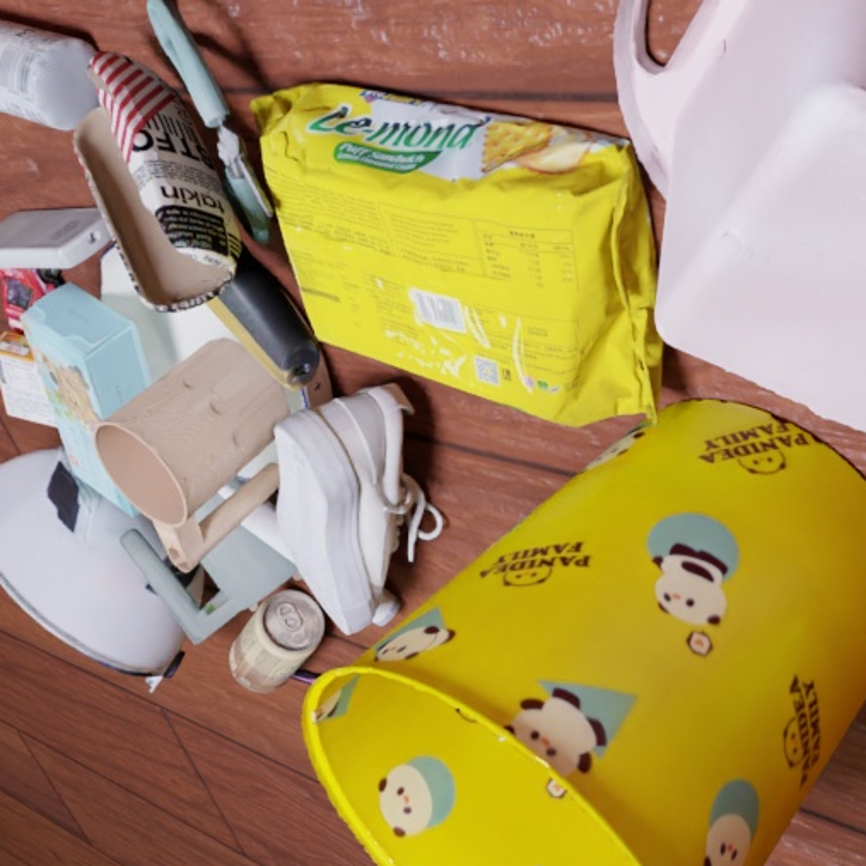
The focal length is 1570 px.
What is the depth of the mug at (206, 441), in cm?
103.4
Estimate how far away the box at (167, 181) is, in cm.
92.0
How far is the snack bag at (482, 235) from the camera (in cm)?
83.8
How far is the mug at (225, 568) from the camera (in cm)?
120.3
